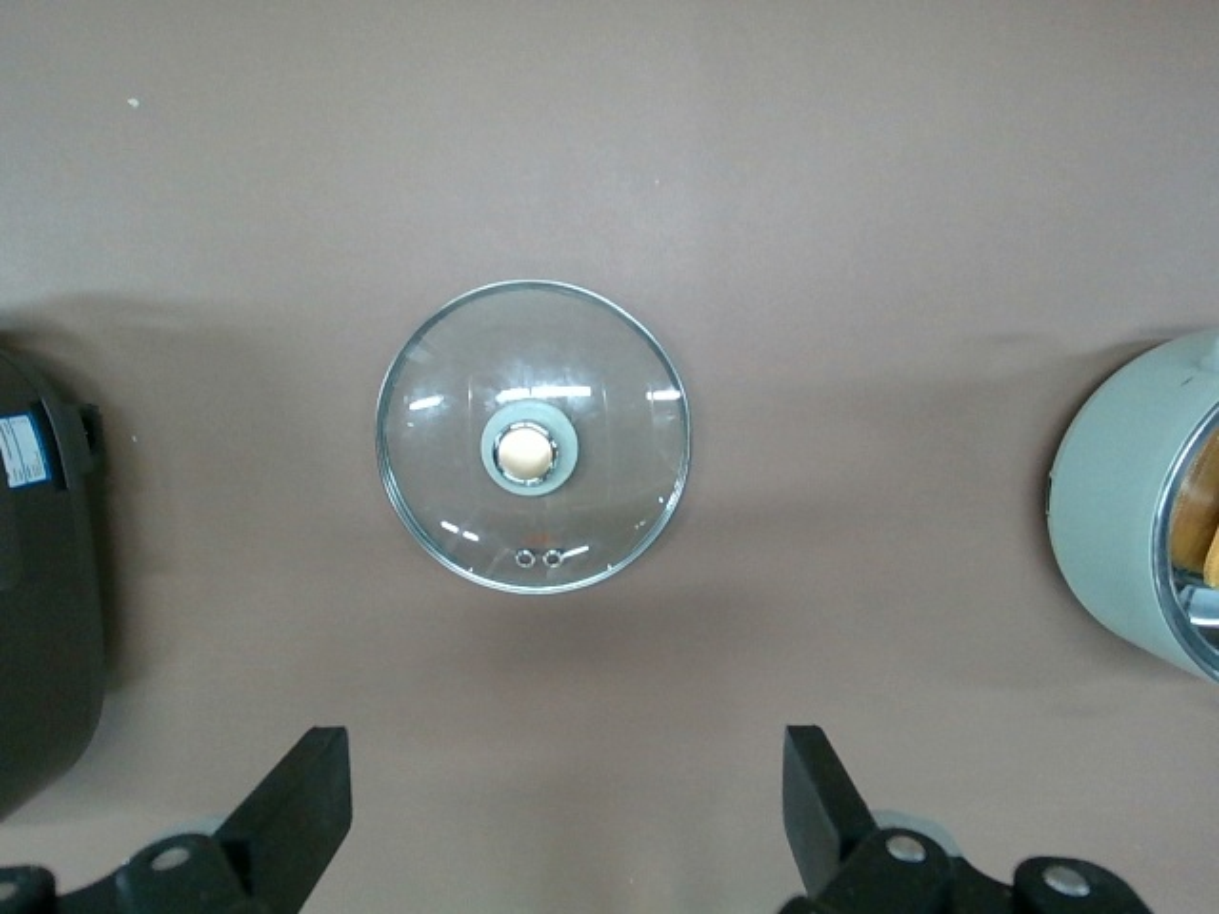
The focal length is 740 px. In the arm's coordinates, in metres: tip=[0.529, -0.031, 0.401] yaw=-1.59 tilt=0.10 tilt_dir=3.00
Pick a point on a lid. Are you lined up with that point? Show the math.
Lid: pixel (536, 414)
Spot straight below the gripper: (608, 448)
Error right in the picture ~ -0.051 m
Error up in the picture ~ 0.030 m
Picture right, in the arm's axes = (cos(yaw), sin(yaw)) = (cos(-1.59), sin(-1.59)) = (-0.019, -1.000)
Picture up, in the arm's axes = (-sin(yaw), cos(yaw)) = (1.000, -0.019)
Move = error right * picture right + error up * picture up = -0.051 * (-0.019, -1.000) + 0.030 * (1.000, -0.019) = (0.031, 0.050) m
Target = tip + move = (0.529, -0.031) + (0.031, 0.050) = (0.560, 0.019) m
Length of the move = sqrt(0.031**2 + 0.050**2) = 0.059 m
Lined up (within 0.02 m)? 0.059 >= 0.02, so no
